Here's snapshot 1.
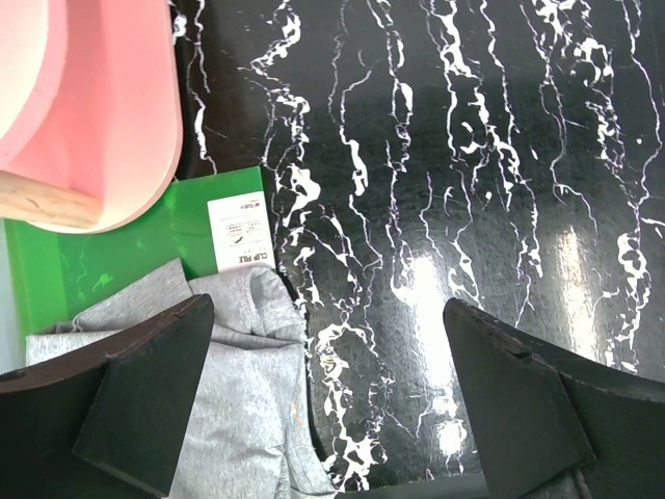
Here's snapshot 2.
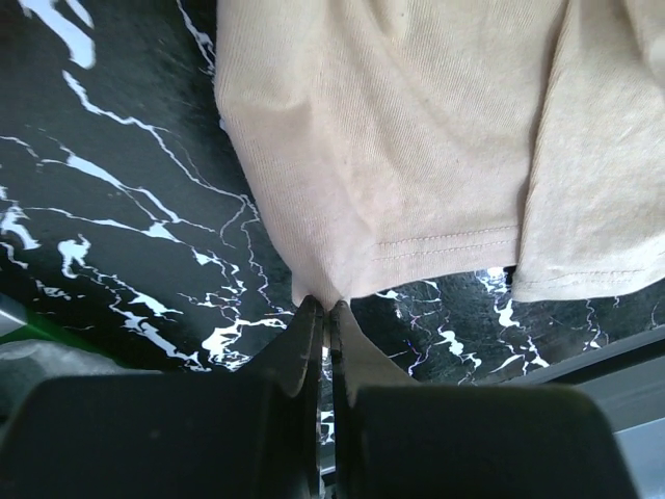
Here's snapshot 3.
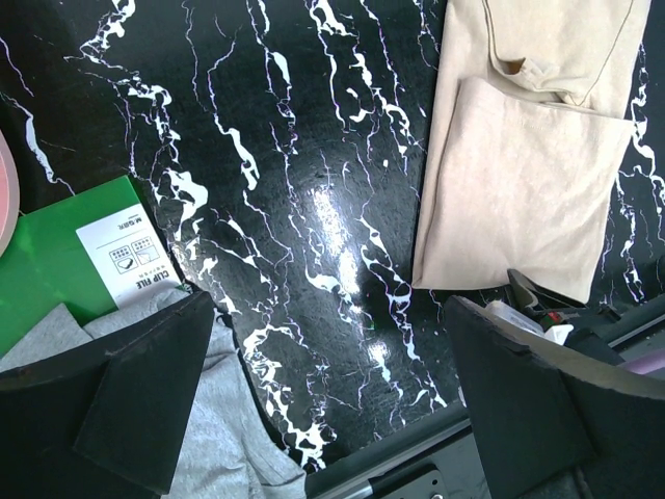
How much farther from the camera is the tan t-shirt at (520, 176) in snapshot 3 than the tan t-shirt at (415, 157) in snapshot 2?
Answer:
26.0 cm.
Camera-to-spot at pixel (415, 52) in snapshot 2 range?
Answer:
11.5 cm.
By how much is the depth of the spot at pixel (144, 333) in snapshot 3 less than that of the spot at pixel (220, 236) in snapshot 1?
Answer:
26.6 cm.
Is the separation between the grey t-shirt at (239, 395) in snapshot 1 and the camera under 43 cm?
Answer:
Yes.
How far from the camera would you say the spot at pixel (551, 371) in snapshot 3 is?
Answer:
8.3 cm.
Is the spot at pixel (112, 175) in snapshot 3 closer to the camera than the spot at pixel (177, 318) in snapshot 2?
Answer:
No.
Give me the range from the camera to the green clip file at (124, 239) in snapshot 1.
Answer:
37.3 cm.
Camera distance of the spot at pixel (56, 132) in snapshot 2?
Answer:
12.3 cm.
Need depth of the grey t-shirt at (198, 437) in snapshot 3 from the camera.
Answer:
31.0 cm.
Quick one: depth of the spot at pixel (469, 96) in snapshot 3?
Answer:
36.7 cm.
